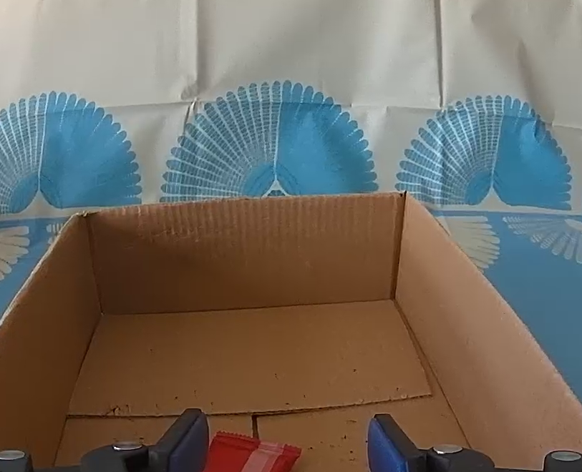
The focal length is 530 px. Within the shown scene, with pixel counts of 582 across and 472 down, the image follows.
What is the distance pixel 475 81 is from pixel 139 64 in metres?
0.44

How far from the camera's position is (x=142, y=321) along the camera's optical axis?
17.70 inches

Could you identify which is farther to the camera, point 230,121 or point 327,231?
point 230,121

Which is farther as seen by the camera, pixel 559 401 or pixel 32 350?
pixel 32 350

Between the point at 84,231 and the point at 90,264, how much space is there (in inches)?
1.21

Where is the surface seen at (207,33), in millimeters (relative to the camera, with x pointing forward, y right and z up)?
(636, -103, 258)

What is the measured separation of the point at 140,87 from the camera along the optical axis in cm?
63.4

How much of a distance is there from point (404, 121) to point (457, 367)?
0.43 metres

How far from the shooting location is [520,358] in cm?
24.7

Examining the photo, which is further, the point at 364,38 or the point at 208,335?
the point at 364,38

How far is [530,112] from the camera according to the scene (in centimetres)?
68.2

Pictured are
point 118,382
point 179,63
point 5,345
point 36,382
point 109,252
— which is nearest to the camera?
point 5,345

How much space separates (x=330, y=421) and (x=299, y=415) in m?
0.02

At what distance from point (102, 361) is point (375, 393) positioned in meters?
0.21

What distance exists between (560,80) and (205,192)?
0.53 metres

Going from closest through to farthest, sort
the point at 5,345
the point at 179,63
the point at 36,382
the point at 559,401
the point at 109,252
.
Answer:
the point at 559,401 < the point at 5,345 < the point at 36,382 < the point at 109,252 < the point at 179,63

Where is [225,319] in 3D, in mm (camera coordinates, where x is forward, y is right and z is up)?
(453, -57, -71)

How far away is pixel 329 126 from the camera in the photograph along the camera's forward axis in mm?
678

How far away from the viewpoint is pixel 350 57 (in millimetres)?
668

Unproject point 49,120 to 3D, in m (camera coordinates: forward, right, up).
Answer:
(0.625, -0.307, 0.155)

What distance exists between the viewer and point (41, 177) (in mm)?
628

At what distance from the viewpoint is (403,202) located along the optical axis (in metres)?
0.43

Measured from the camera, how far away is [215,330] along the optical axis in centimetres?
43.9
